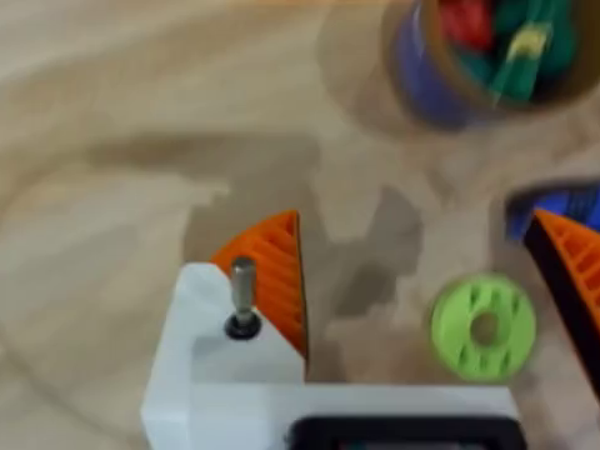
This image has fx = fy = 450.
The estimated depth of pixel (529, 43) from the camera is 31.3 cm.
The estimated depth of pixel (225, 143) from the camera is 34.8 cm.
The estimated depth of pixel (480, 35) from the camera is 32.5 cm.
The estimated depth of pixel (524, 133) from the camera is 40.5 cm.
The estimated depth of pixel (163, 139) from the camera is 33.7 cm.
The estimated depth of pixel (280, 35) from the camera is 37.1 cm.
